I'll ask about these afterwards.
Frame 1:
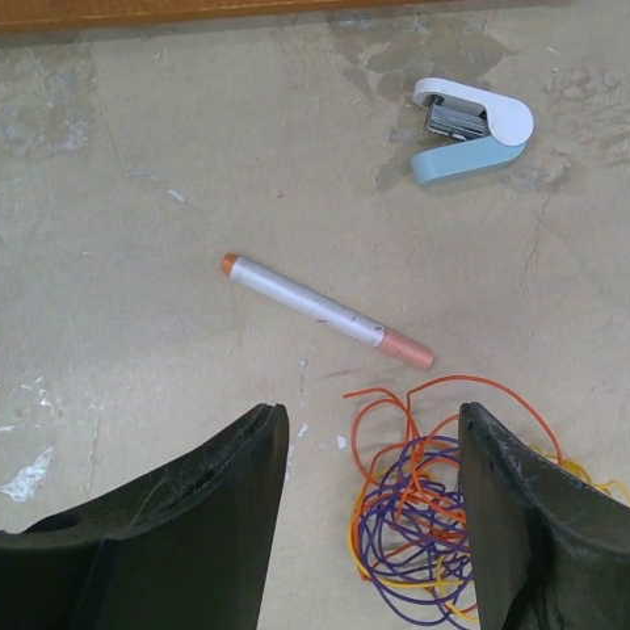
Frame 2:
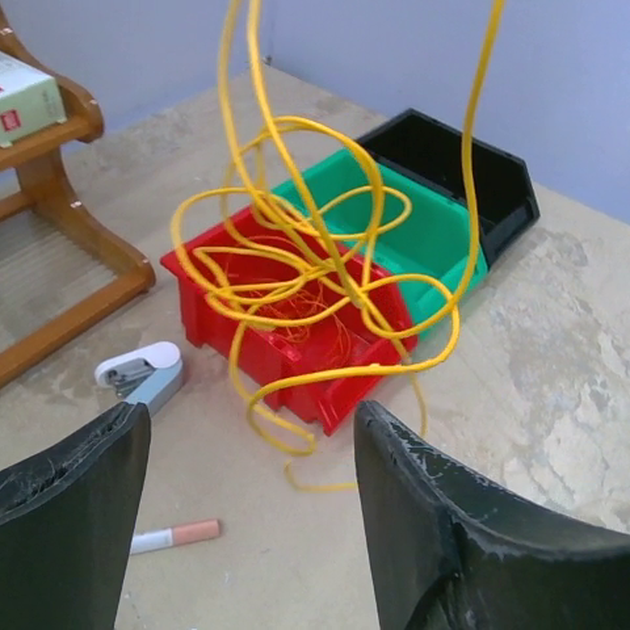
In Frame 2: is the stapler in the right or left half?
Left.
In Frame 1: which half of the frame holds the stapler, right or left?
Right.
